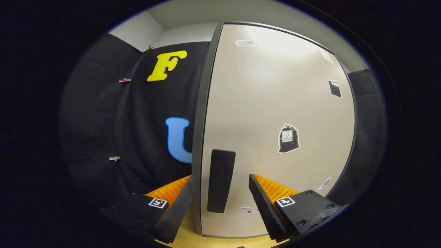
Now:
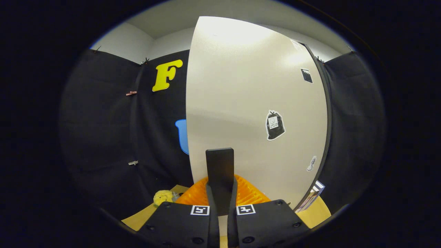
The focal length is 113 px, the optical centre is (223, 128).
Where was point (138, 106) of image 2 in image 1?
[129, 95]
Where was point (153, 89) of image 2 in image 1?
[149, 79]
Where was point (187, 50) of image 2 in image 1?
[194, 43]
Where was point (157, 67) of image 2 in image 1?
[158, 56]
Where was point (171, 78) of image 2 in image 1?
[170, 68]
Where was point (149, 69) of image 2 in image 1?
[150, 57]
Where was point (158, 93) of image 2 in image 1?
[153, 84]
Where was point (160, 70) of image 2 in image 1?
[161, 59]
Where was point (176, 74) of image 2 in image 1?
[177, 65]
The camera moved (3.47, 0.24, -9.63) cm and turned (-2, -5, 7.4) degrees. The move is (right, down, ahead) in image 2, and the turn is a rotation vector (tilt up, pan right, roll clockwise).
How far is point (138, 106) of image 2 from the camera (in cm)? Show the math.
Match in image 1: (129, 95)
Lens distortion: too large to triangulate
Depth by eye ≈ 77.8 cm
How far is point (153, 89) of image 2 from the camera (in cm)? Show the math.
Match in image 1: (149, 79)
Lens distortion: too large to triangulate
Depth by eye ≈ 75.4 cm
